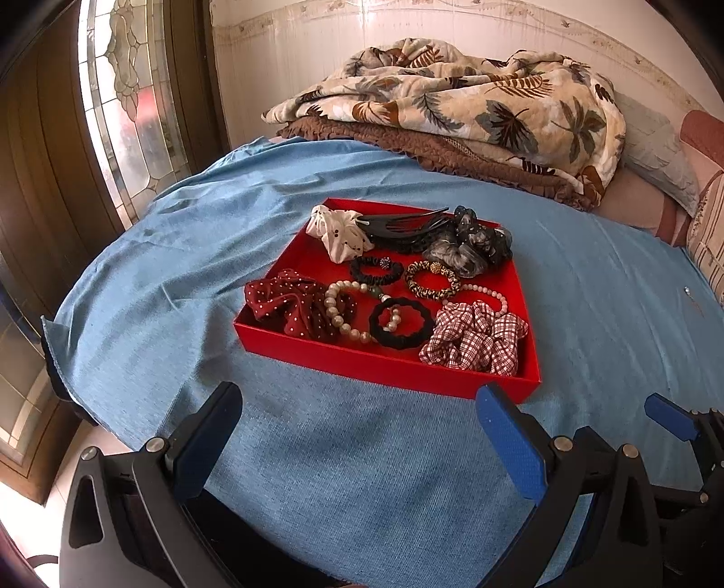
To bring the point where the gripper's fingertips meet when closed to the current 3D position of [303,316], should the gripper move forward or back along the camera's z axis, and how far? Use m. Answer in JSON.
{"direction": "forward", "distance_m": 0.058}

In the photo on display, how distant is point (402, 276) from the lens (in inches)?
11.31

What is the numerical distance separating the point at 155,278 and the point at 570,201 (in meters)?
0.817

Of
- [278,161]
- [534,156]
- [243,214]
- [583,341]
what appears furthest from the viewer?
[278,161]

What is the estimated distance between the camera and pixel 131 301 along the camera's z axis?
0.261 meters

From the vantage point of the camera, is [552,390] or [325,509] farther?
[552,390]

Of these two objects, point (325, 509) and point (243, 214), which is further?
point (243, 214)

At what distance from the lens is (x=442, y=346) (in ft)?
0.625

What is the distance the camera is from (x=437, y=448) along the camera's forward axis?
16.6 centimetres

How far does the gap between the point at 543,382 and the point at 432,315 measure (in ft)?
0.395

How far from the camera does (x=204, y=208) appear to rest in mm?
409

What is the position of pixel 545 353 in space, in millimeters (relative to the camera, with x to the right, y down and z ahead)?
(178, 48, 219)

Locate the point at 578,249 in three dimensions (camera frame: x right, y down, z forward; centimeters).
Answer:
(36.4, -8.9, 35.0)

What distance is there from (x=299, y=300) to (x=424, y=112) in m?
0.525

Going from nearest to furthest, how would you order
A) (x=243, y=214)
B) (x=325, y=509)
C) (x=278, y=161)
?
(x=325, y=509) < (x=243, y=214) < (x=278, y=161)

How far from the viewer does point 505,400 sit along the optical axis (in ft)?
0.297

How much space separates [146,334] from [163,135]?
3.010 feet

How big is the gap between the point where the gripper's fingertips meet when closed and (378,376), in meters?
0.070

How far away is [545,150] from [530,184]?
0.094m

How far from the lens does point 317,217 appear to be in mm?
285

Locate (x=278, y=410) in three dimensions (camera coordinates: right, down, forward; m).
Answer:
(-0.058, 0.076, 0.182)

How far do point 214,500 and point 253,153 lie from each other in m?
0.723

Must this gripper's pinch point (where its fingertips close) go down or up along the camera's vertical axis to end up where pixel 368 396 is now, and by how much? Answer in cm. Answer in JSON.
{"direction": "down", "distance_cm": 3.4}

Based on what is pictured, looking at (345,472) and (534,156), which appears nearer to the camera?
(345,472)

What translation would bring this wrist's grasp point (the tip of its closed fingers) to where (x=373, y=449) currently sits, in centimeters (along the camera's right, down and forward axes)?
(1.0, 6.3, 3.7)

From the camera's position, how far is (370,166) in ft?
1.718

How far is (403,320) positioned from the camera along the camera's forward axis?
0.799ft
